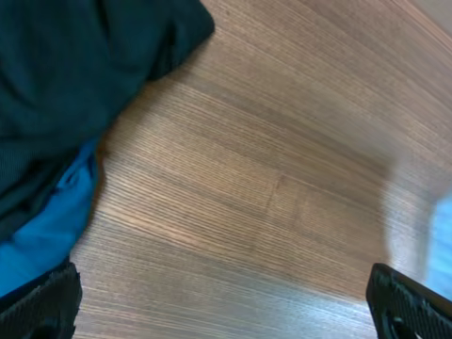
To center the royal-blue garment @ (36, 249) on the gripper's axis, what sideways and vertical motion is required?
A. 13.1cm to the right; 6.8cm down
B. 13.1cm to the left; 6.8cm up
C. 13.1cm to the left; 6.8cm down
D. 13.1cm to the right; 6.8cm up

C. 13.1cm to the left; 6.8cm down

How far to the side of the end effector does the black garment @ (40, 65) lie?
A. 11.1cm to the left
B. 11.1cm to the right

A. 11.1cm to the left

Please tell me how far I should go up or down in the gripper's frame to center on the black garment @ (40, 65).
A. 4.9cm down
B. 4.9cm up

B. 4.9cm up

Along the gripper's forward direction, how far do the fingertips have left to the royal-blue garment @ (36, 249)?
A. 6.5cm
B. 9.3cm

B. 9.3cm

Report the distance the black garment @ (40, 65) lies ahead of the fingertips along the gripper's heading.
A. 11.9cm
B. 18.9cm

A. 11.9cm

